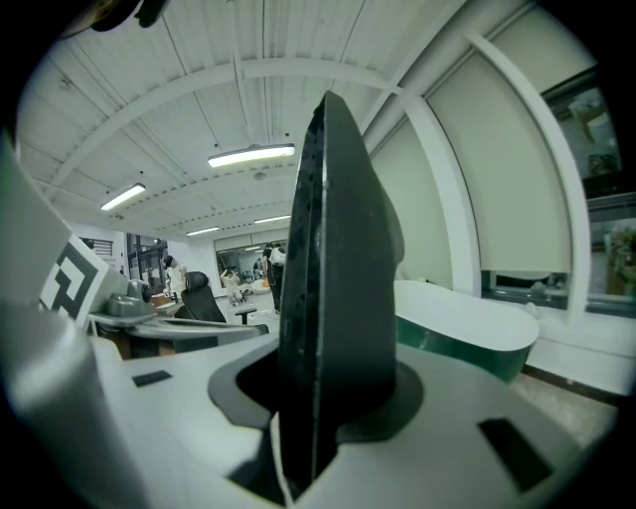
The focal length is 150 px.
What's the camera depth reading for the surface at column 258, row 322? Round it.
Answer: ~2.6 m.
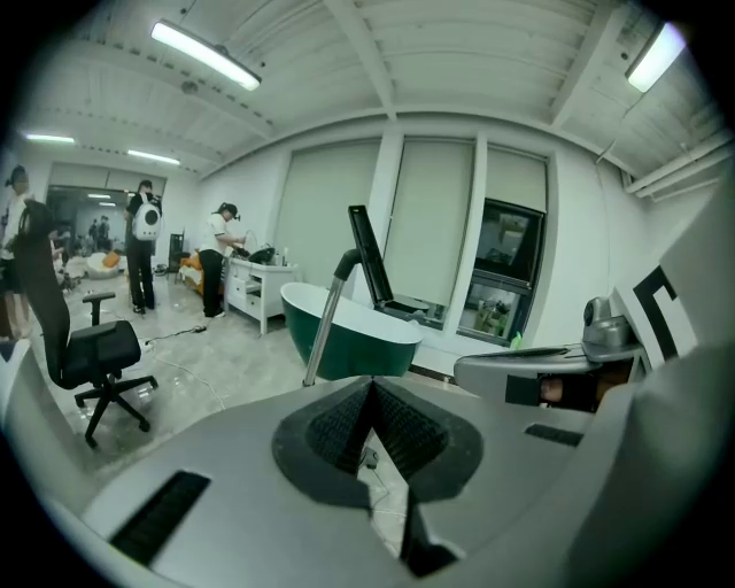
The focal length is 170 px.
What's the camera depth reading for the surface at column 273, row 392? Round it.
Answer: ~1.0 m.
